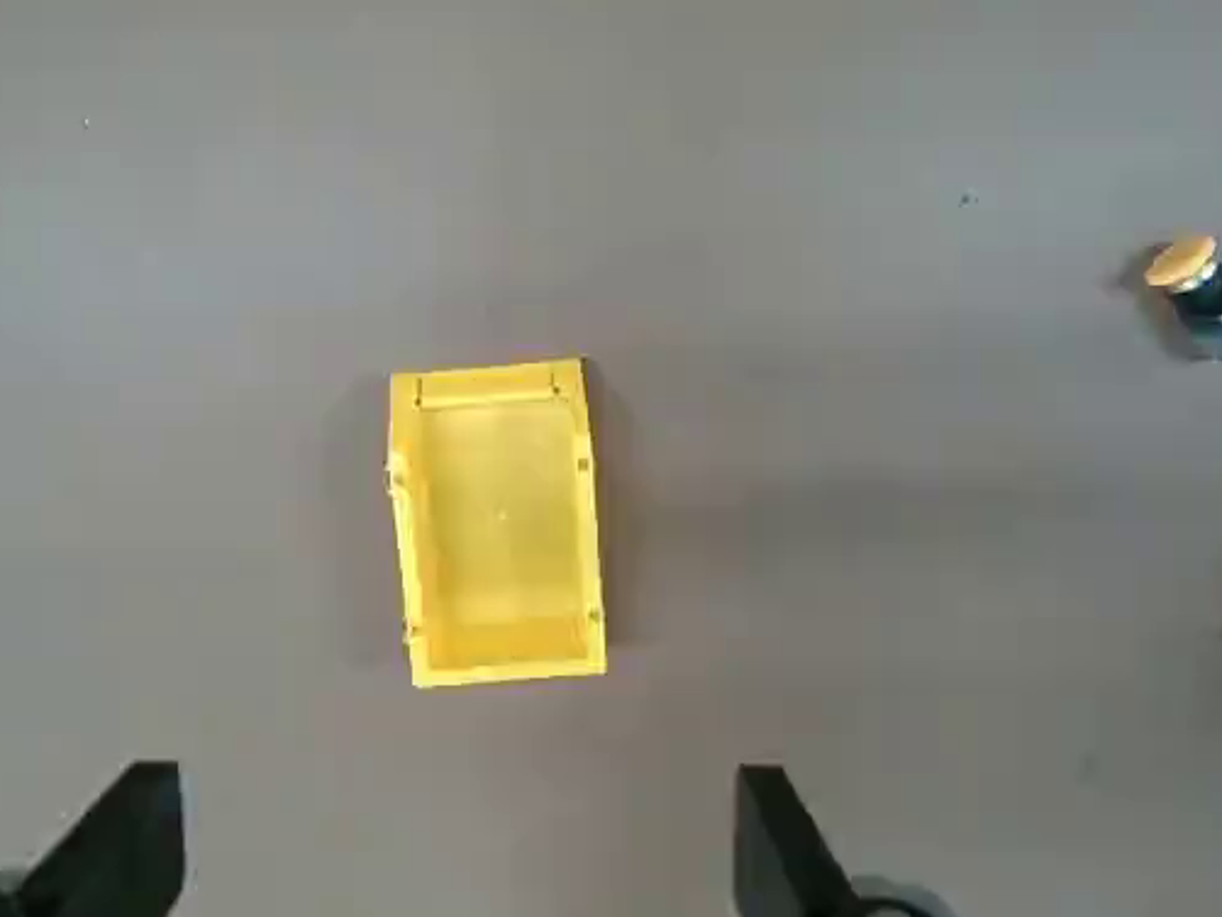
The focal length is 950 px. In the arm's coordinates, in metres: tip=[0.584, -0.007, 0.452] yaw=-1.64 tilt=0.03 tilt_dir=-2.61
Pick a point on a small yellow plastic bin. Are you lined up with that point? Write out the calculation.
Small yellow plastic bin: at (491, 442)
Going straight down, the gripper lands at: (500, 447)
Error right in the picture ≈ -0.006 m
Error up in the picture ≈ 0.004 m
Picture right, in the arm's axes = (cos(yaw), sin(yaw)) = (cos(-1.64), sin(-1.64)) = (-0.069, -0.998)
Picture up, in the arm's axes = (-sin(yaw), cos(yaw)) = (0.998, -0.069)
Move = error right × picture right + error up × picture up = -0.006 × (-0.069, -0.998) + 0.004 × (0.998, -0.069) = (0.004, 0.006) m
New position = tip + move = (0.584, -0.007) + (0.004, 0.006) = (0.588, -0.001) m
Length of the move = √(0.004² + 0.006²) = 0.007 m
Lined up (within 0.02 m)? 0.007 < 0.02, so yes
